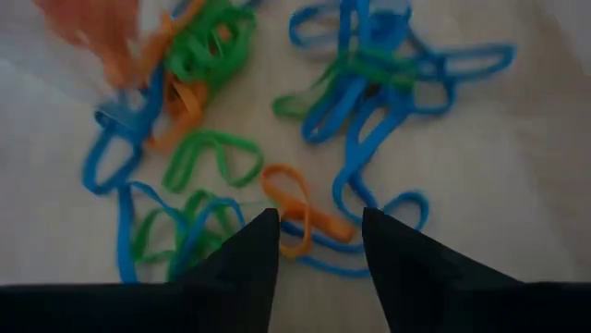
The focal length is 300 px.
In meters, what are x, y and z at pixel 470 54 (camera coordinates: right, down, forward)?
(0.090, -0.060, 0.155)

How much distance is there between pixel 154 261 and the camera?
147 millimetres

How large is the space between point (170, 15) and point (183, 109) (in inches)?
3.77

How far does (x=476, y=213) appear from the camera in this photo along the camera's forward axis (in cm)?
12.6

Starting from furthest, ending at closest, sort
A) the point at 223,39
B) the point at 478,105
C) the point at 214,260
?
the point at 223,39, the point at 478,105, the point at 214,260

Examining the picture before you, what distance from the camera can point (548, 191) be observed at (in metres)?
0.123

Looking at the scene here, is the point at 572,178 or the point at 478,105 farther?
the point at 478,105

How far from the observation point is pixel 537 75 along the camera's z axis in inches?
5.65

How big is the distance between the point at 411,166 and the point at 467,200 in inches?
1.08

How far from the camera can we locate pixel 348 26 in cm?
17.5

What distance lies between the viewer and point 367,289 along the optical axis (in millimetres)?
123

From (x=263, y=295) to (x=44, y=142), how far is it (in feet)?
0.671

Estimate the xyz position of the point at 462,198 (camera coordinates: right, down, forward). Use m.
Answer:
(0.071, 0.013, 0.129)

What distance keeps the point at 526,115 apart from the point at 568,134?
0.69 inches

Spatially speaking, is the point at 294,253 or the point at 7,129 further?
the point at 7,129

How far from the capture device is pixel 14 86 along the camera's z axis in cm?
22.6

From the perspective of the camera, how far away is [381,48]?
0.506ft
